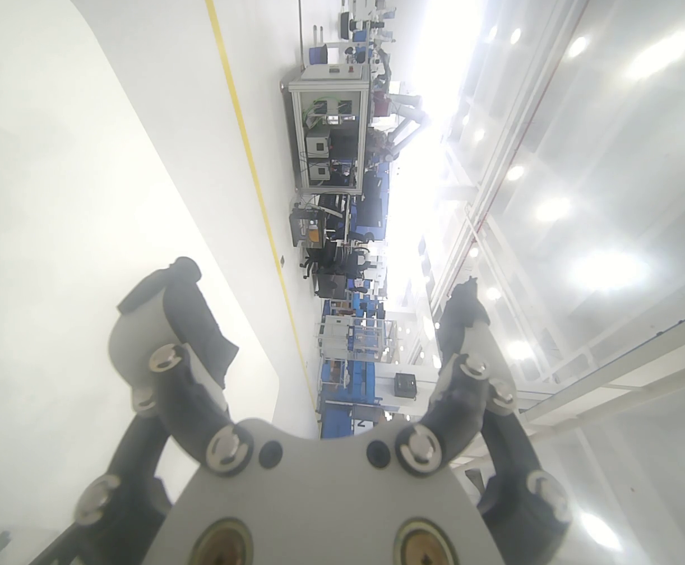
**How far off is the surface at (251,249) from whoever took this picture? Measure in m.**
2.081 meters.

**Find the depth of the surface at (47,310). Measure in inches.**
9.0 inches.

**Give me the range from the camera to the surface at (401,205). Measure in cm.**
612.9 centimeters.

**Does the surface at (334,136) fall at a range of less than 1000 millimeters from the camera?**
No.

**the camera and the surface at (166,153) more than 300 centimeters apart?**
No.

